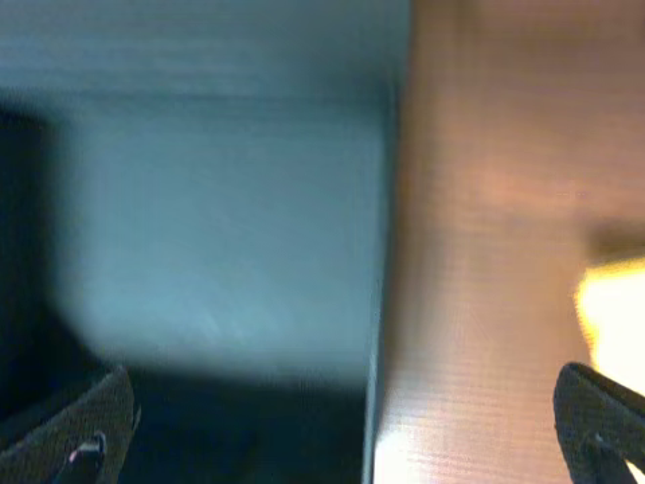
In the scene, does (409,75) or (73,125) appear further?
(73,125)

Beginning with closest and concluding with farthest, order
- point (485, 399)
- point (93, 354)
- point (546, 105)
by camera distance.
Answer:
point (546, 105)
point (485, 399)
point (93, 354)

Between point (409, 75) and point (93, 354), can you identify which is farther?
point (93, 354)

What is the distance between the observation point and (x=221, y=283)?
0.241 metres

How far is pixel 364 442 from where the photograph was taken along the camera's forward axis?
0.237 metres

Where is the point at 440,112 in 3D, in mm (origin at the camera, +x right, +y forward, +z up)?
(59, 215, 65)

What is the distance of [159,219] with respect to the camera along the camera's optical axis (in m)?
0.242

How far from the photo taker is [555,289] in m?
0.216

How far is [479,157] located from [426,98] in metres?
0.039

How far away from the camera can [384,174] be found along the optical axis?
8.68 inches

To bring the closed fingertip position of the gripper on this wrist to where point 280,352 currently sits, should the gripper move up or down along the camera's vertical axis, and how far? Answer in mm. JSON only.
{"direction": "down", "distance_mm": 26}

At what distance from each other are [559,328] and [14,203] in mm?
291

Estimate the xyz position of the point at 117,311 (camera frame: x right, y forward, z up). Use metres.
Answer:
(-0.117, 0.253, -0.040)

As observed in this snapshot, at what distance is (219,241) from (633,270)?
0.658 feet

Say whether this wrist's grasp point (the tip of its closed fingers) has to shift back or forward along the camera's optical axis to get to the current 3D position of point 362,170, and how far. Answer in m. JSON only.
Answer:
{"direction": "forward", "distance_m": 0.128}

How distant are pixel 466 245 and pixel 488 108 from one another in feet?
0.226

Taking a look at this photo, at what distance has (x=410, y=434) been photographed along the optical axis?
23.6 centimetres

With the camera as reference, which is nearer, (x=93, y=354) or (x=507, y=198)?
(x=507, y=198)

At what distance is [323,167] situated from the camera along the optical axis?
0.225m

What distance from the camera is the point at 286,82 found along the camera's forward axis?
0.719ft

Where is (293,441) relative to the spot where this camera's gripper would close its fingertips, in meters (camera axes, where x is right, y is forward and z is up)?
(-0.019, 0.149, -0.077)

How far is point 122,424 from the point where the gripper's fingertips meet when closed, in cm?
4.6

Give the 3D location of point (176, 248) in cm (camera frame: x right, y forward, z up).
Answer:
(-8.0, 24.2, -0.3)

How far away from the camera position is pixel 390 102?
0.704ft

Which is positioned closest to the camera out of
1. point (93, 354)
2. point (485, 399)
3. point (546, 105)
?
point (546, 105)

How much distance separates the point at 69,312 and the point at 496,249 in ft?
0.792

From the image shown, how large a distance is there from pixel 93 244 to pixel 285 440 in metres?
0.155
